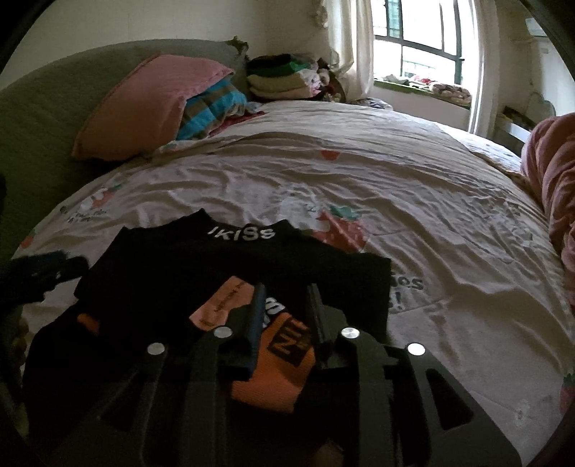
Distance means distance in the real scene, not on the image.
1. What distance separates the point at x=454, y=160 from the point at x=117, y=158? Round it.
Approximately 112 cm.
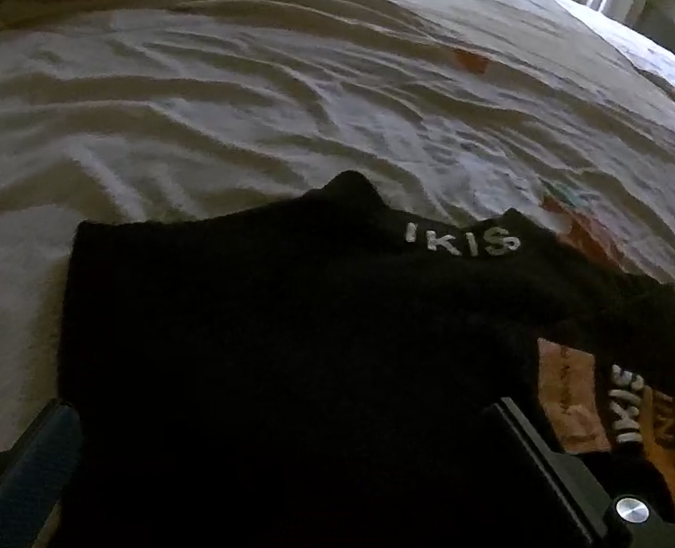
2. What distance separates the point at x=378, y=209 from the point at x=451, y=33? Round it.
Approximately 42 cm.
